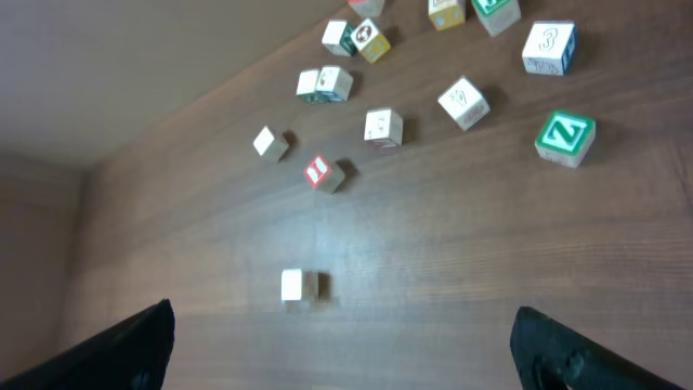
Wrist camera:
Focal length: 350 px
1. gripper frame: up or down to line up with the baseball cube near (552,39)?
up
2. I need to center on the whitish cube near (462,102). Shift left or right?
right
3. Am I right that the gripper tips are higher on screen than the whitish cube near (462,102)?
no
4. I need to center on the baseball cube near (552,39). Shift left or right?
right
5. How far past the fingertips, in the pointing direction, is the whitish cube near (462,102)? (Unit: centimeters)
24.7 centimeters
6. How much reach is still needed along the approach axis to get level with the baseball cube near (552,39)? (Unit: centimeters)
23.4 centimeters
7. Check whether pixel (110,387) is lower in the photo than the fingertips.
yes
